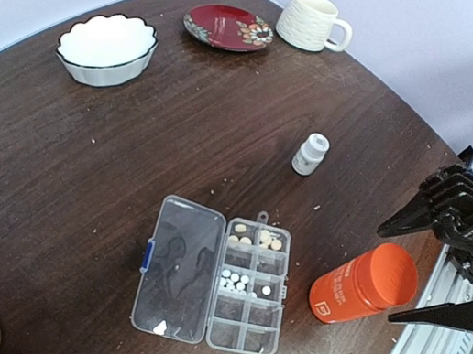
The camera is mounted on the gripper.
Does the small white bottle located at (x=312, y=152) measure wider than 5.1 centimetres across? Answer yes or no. No.
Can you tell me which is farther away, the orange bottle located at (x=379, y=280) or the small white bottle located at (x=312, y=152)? The small white bottle.
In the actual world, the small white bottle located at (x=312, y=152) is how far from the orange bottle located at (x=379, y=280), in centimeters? 17.4 centimetres.
